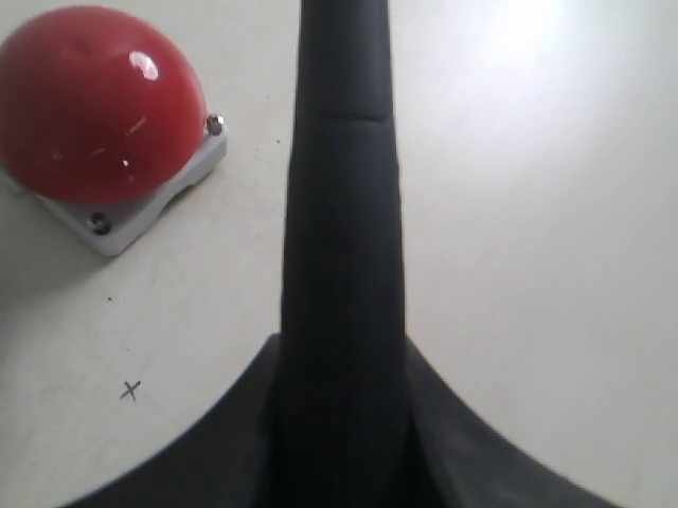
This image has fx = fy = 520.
Compute the depth of the point at (520, 296) in camera coordinates. A rough figure will do.
The range from the camera to the point at (520, 296) is 30 cm.
Tell me: the point at (219, 307) or the point at (161, 62), which is nearer the camera?
Of the point at (161, 62) and the point at (219, 307), the one nearer the lens is the point at (161, 62).
At what distance from the camera does the point at (666, 28) appear? A rough figure will do.
From where the picture was taken, the point at (666, 28) is about 43 cm away.
What distance separates the point at (569, 418) from the camera? A rough figure will do.
In camera coordinates, the point at (569, 418) has a depth of 28 cm.
distance camera the point at (443, 334)
A rough figure will do.
The distance from the camera to the point at (443, 334) is 28 cm.
